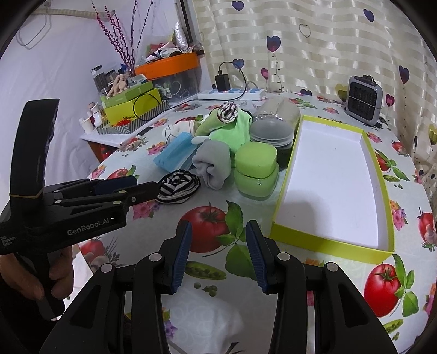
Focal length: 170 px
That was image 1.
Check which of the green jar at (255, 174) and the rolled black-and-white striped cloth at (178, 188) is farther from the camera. rolled black-and-white striped cloth
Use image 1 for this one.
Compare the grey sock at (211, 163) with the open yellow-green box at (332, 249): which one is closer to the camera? open yellow-green box
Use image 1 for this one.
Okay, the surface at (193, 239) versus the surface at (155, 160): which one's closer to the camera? surface at (193, 239)
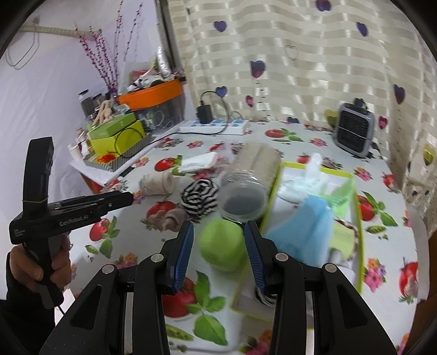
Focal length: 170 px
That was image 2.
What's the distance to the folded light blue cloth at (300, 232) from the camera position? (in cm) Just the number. 16.6
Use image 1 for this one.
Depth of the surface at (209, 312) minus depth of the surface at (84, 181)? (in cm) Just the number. -2.6
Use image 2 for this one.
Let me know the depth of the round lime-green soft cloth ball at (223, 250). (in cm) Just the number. 17.5
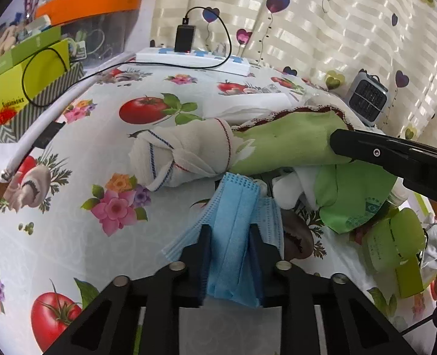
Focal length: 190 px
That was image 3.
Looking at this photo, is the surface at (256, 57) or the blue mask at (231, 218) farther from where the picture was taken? surface at (256, 57)
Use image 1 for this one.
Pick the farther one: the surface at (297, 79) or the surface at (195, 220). surface at (297, 79)
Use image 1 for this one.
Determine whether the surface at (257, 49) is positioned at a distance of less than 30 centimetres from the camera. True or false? false
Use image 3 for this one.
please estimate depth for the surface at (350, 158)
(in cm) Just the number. 11.9
